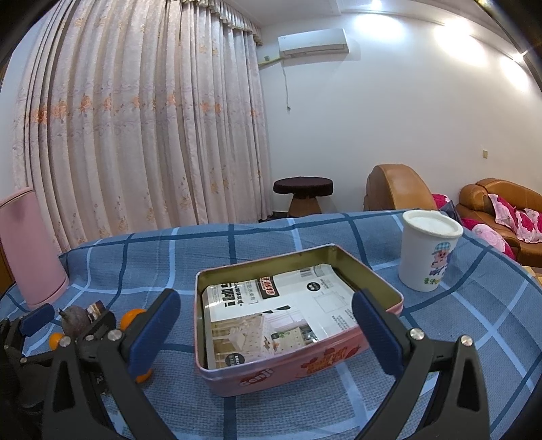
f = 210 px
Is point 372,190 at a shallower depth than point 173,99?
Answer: no
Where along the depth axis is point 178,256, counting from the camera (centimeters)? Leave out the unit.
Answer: 32.5
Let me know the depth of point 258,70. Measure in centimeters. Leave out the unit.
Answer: 204.5
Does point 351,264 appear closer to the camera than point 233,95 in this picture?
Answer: yes
